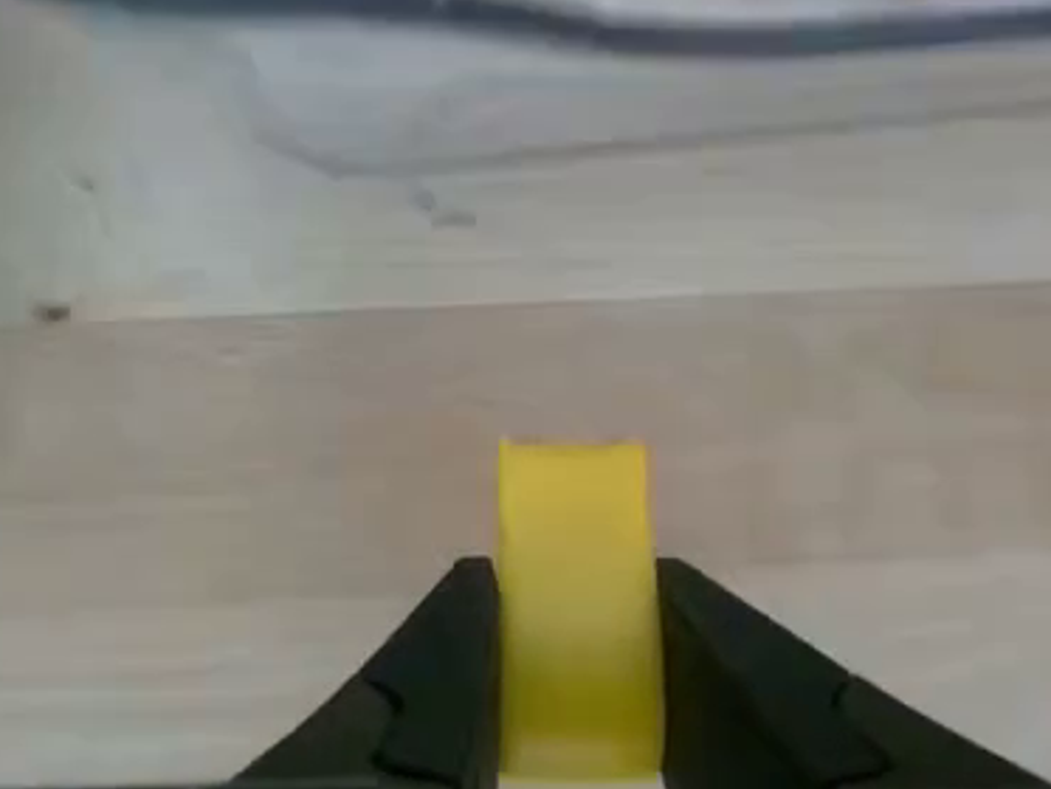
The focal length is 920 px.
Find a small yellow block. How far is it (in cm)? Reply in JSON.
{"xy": [573, 559], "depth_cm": 9.9}
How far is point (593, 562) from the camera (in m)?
0.099
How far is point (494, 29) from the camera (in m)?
0.139
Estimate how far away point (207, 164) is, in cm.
13.9
